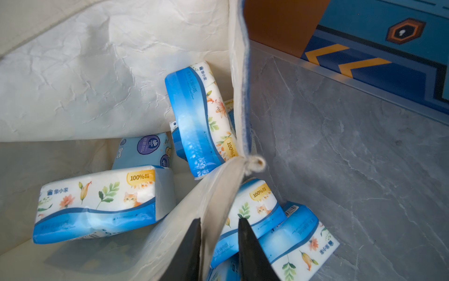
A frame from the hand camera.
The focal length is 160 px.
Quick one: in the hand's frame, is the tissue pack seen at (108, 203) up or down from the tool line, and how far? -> 1.9 inches down.
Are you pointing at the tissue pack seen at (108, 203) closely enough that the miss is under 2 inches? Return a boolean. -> False
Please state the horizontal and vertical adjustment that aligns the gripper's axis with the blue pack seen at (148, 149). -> 5.3 inches left; 2.5 inches down.
